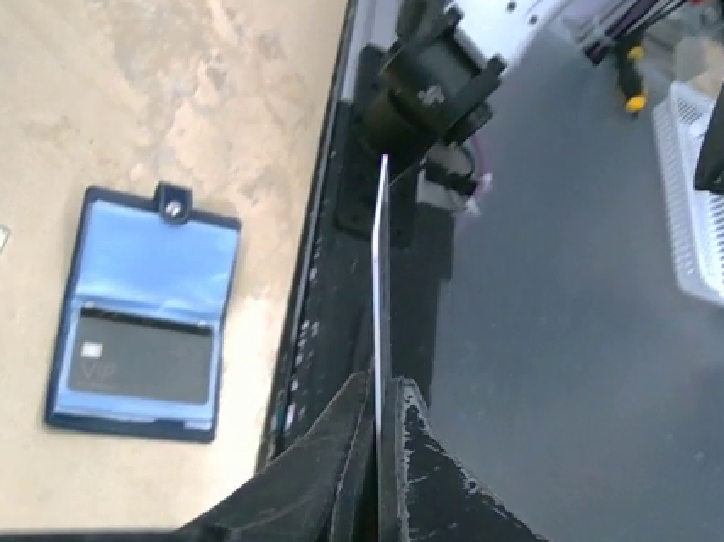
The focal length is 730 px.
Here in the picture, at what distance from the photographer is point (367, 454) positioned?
0.338 ft

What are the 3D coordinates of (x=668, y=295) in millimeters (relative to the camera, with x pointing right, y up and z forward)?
(329, -26, 754)

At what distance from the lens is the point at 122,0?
0.585 metres

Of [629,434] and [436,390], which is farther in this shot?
[629,434]

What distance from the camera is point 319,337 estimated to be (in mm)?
549

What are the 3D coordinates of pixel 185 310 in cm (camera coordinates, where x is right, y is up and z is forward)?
(-11.7, -2.7, 50.1)

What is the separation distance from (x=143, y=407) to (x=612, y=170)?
0.565m

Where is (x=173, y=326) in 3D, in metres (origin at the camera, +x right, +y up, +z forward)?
(-0.123, -0.036, 0.492)

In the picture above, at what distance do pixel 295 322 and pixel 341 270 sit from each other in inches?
2.36

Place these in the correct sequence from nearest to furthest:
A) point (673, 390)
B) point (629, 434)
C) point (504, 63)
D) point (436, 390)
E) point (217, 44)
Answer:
point (504, 63)
point (436, 390)
point (217, 44)
point (629, 434)
point (673, 390)

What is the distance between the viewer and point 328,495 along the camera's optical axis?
0.085 m

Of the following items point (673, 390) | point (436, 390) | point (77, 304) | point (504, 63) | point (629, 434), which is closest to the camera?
point (77, 304)

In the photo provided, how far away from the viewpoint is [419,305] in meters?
0.598

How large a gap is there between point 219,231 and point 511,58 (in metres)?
0.236

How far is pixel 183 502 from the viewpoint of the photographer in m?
0.465

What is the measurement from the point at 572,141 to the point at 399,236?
282 mm

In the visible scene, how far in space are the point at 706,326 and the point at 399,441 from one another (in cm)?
76.2

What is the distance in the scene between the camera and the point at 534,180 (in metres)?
0.724

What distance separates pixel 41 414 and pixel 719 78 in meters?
0.870

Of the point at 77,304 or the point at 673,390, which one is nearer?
the point at 77,304

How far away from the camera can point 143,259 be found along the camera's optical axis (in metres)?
0.487

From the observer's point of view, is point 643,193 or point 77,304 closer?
point 77,304

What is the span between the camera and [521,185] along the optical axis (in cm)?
71.1
